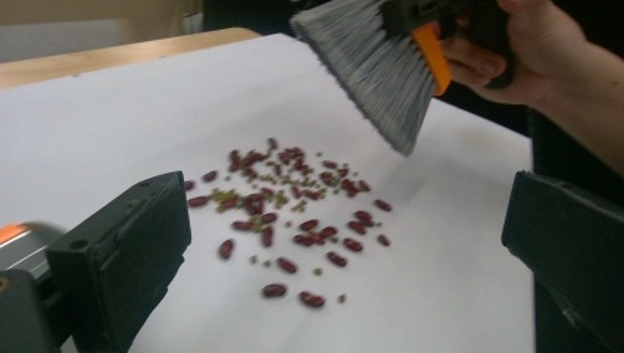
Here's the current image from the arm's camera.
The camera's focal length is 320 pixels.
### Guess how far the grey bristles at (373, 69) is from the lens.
Looking through the camera, the grey bristles at (373, 69) is about 21.7 cm away.

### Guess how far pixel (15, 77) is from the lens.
Looking through the camera, pixel (15, 77) is about 36.0 cm away.

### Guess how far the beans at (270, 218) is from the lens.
Looking through the camera, the beans at (270, 218) is about 25.3 cm away.

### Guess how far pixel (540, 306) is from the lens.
Looking through the camera, pixel (540, 306) is about 24.7 cm away.

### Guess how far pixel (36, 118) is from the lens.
Looking through the camera, pixel (36, 118) is about 28.6 cm away.

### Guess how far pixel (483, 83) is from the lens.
Looking through the camera, pixel (483, 83) is about 27.8 cm away.

